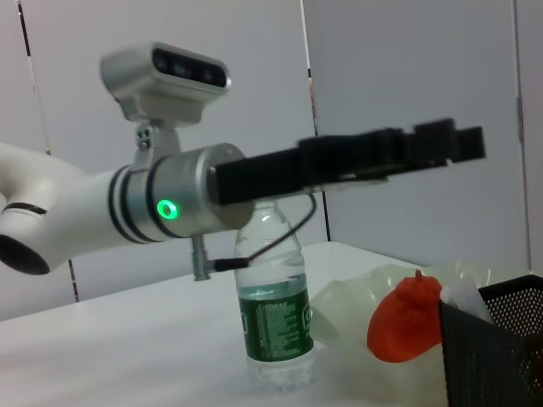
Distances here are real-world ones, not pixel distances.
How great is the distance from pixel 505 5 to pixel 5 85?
24.45 inches

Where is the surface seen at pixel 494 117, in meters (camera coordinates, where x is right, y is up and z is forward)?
(0.238, 0.093, 0.654)

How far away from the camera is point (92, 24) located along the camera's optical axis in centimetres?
84.7

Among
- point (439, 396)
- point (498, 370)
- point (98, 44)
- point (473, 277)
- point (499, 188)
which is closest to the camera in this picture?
point (498, 370)

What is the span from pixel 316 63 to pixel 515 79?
0.389m

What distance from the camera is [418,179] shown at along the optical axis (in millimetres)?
784

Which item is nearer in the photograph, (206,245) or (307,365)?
(307,365)

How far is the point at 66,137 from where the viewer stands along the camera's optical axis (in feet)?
2.799

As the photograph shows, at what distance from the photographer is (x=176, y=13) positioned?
88.6 centimetres

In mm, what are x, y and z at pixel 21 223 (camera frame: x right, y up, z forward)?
(-182, -15, 450)

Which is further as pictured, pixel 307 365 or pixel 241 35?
pixel 241 35

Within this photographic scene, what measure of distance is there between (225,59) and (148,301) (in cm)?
37.6

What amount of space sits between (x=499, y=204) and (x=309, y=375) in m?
0.303

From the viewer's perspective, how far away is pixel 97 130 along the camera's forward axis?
2.844 ft

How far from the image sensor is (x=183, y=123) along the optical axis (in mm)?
427

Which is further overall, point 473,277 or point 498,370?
point 473,277

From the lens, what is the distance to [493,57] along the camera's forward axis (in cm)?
63.9

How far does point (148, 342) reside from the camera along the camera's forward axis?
66.9 centimetres

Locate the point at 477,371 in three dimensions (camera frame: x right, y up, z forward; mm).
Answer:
(114, -93, 338)

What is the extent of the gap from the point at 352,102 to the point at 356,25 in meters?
0.107

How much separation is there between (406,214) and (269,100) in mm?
287

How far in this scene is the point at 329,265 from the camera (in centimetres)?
87.0

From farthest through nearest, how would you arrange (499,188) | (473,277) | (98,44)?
(98,44) → (499,188) → (473,277)
